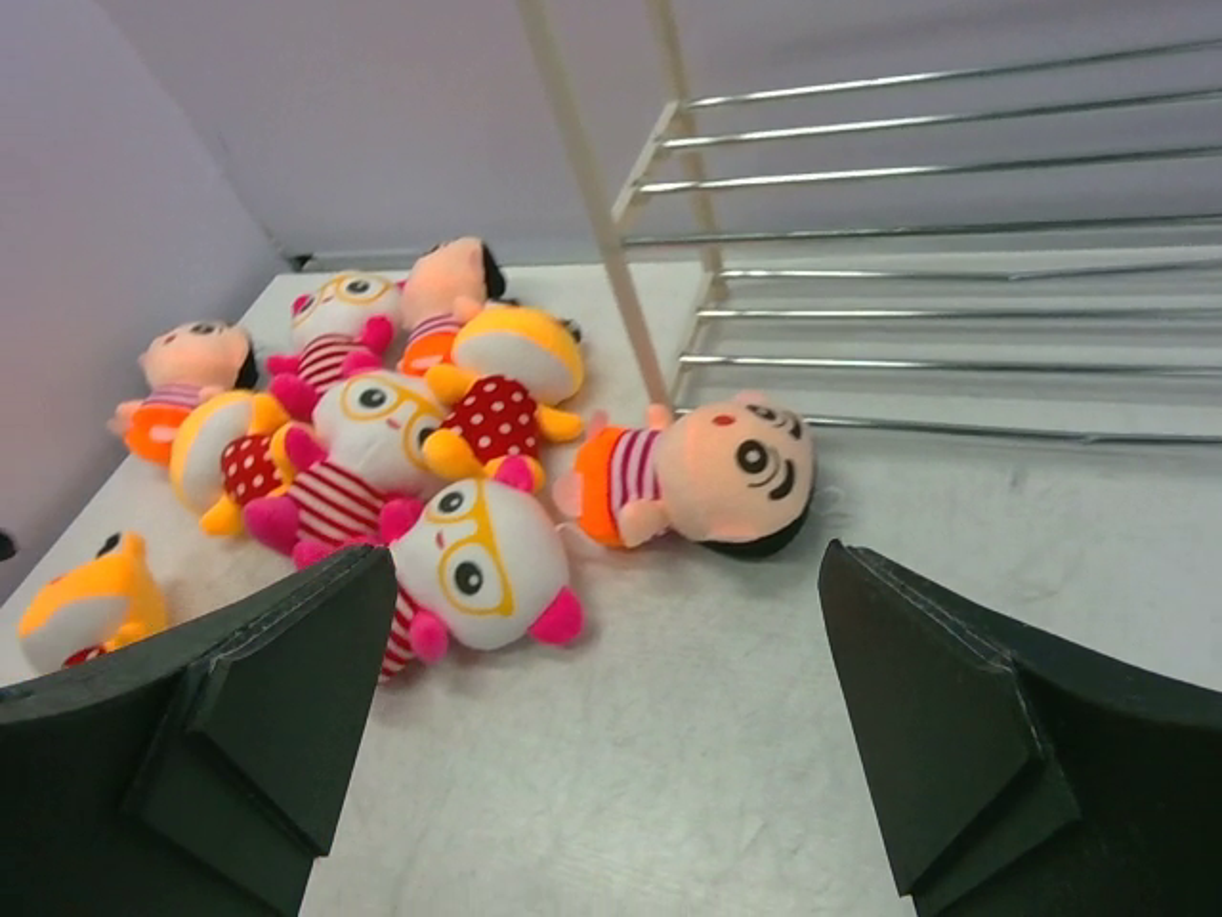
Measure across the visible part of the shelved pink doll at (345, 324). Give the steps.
True size ≈ 16.3 cm
Opposite edges: (271, 382), (398, 285)
Apparent size = √((398 - 271)² + (382 - 285)²) = 160 px
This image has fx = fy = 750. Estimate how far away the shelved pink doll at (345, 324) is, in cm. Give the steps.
Depth = focal length · true size / apparent size = 750 · 16.3 / 160 = 76.4 cm
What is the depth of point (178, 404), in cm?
73.4
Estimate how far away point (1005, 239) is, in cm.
65.9
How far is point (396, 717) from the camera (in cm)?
52.2
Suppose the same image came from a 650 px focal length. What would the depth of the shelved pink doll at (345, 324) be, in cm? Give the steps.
Depth = focal length · true size / apparent size = 650 · 16.3 / 160 = 66.2 cm
